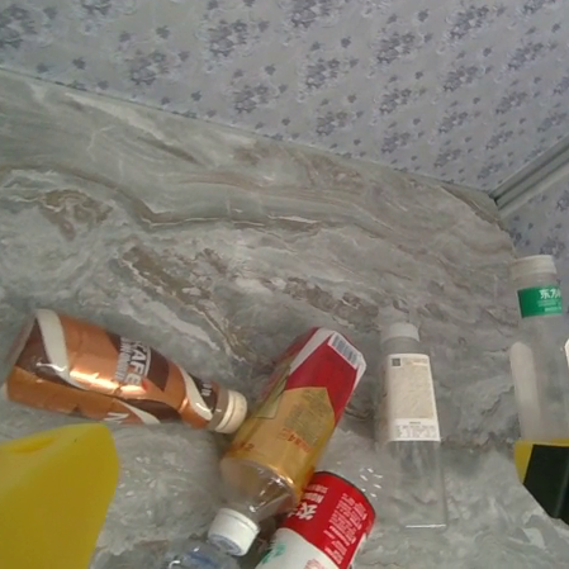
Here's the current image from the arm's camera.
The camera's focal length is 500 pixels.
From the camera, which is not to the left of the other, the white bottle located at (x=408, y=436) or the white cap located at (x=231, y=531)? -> the white bottle
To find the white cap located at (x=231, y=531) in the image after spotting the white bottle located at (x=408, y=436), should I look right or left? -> left
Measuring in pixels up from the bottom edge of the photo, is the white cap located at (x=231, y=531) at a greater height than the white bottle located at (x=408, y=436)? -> no
